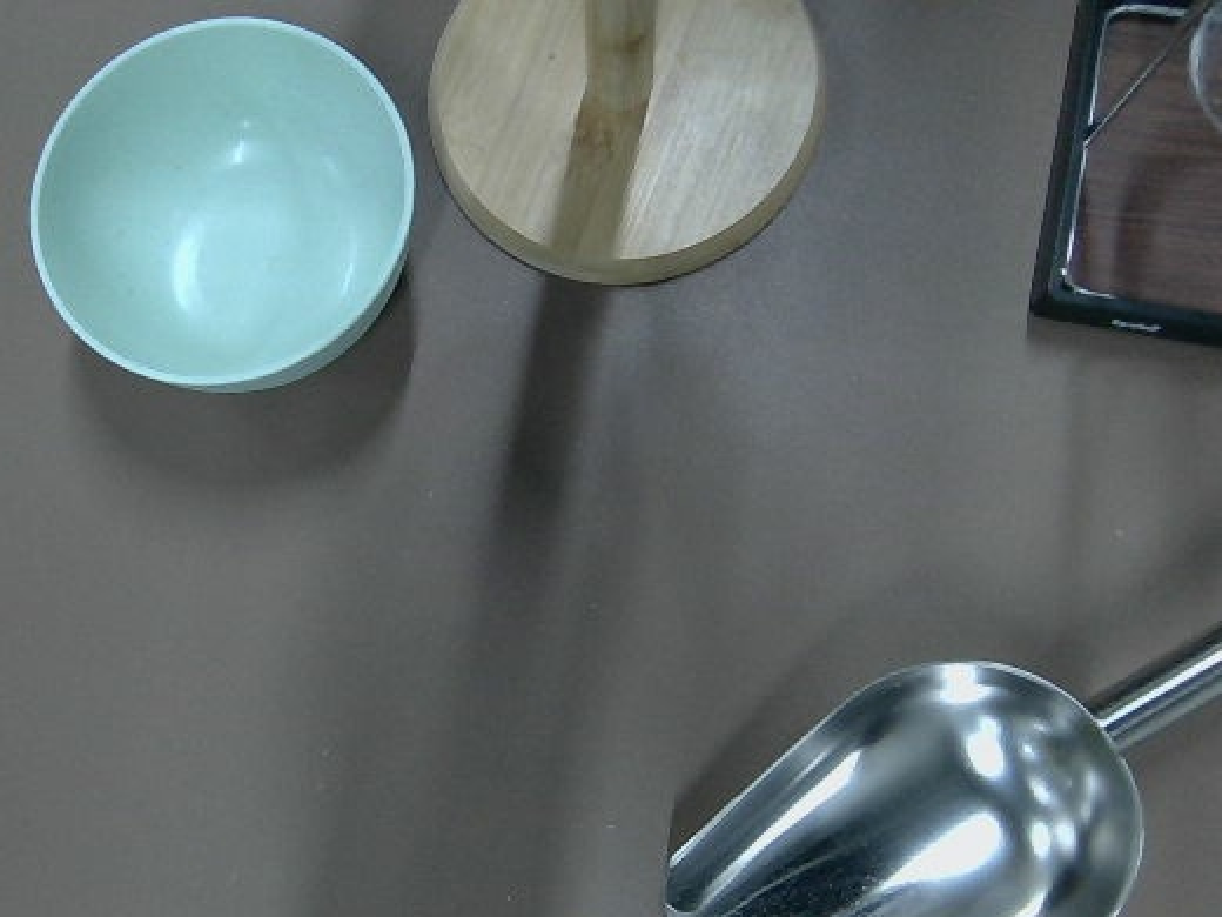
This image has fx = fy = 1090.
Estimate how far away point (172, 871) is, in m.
0.393
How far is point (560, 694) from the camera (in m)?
0.388
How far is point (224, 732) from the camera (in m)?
0.398
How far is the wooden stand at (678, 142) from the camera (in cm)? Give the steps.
Real size: about 14.1 cm
Edges: (435, 142), (814, 142)
Apparent size = 814 - 435 = 379 px
Distance = focal length * real size / apparent size = 1090 * 14.1 / 379 = 40.6 cm
